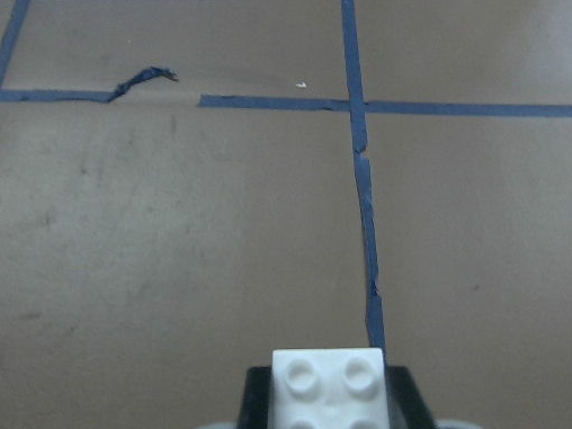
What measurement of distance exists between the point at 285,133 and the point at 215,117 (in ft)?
0.153

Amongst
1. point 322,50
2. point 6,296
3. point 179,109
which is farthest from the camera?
point 322,50

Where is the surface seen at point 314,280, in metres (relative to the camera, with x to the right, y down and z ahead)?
(0.016, 0.037, 0.290)

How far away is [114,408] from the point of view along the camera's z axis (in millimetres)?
255

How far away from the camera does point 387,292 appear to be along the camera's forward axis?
0.288 meters

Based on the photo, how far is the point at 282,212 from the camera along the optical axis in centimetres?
30.9

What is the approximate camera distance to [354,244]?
301mm

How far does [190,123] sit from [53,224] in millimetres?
103

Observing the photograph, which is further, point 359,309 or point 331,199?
point 331,199

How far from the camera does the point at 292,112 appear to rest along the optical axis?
1.127 feet

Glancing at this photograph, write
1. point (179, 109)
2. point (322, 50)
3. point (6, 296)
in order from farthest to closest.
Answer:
point (322, 50) → point (179, 109) → point (6, 296)

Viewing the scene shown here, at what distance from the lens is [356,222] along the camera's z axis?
1.009ft

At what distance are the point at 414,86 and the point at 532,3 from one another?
13.5 cm

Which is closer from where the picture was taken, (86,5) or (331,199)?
(331,199)

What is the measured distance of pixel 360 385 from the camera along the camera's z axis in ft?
0.472

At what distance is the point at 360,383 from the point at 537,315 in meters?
0.184

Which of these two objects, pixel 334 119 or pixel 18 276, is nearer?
pixel 18 276

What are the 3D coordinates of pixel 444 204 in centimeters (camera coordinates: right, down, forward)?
(9.6, -0.6, 31.6)

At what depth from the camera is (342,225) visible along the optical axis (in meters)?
0.306

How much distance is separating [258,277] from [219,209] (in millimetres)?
48

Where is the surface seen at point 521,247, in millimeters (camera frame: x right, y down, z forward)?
(138, 19, 305)

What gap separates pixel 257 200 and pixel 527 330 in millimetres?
166

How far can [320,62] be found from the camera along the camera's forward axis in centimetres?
36.5
